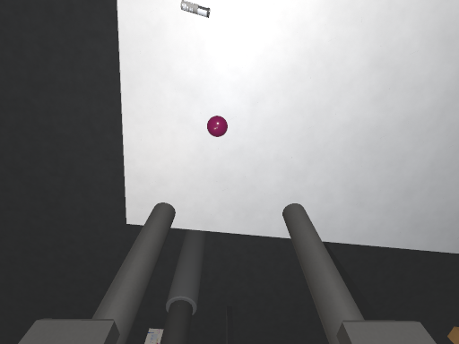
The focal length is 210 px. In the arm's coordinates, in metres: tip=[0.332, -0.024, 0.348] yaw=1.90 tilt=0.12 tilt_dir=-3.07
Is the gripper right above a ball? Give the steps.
Ball: at (217, 126)
Where the gripper would land: (224, 133)
Error right in the image: about -0.015 m
Error up in the image: about 0.017 m
Image right, in the arm's axes = (cos(yaw), sin(yaw)) = (cos(1.90), sin(1.90)) = (-0.323, 0.946)
Image up, in the arm's axes = (-sin(yaw), cos(yaw)) = (-0.946, -0.323)
Move = error right * image right + error up * image up = -0.015 * (-0.323, 0.946) + 0.017 * (-0.946, -0.323) = (-0.011, -0.020) m
New position = tip + move = (0.332, -0.024) + (-0.011, -0.020) = (0.321, -0.044) m
Length of the move = sqrt((-0.011)^2 + (-0.020)^2) = 0.023 m
Lined up (within 0.02 m)? 0.023 >= 0.02, so no
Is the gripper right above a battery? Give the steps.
Battery: at (194, 8)
Where the gripper would land: (224, 133)
Error right in the image: about -0.052 m
Error up in the image: about 0.217 m
Image right, in the arm's axes = (cos(yaw), sin(yaw)) = (cos(1.90), sin(1.90)) = (-0.323, 0.946)
Image up, in the arm's axes = (-sin(yaw), cos(yaw)) = (-0.946, -0.323)
Move = error right * image right + error up * image up = -0.052 * (-0.323, 0.946) + 0.217 * (-0.946, -0.323) = (-0.188, -0.119) m
New position = tip + move = (0.332, -0.024) + (-0.188, -0.119) = (0.144, -0.143) m
Length of the move = sqrt((-0.188)^2 + (-0.119)^2) = 0.222 m
Lined up (within 0.02 m)? 0.222 >= 0.02, so no
